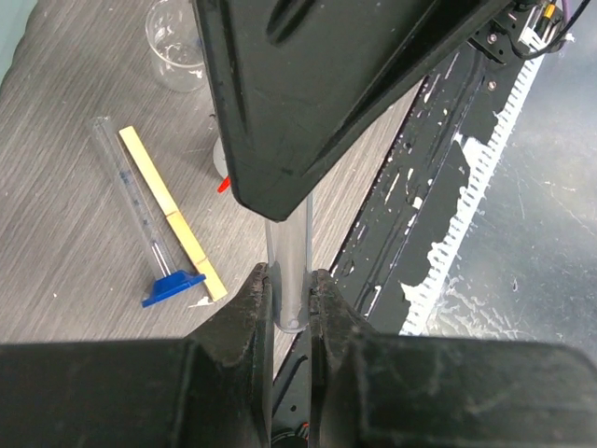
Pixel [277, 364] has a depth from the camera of 40.4 centimetres.
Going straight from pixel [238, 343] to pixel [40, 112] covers 36.2 centimetres.
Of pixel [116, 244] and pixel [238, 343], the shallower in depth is pixel [238, 343].
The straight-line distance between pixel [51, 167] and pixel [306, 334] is 28.3 centimetres.
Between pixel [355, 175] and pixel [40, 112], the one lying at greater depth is pixel [355, 175].
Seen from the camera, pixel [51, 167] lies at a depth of 34.7 centimetres.
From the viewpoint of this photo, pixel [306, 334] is 41.1 centimetres away.
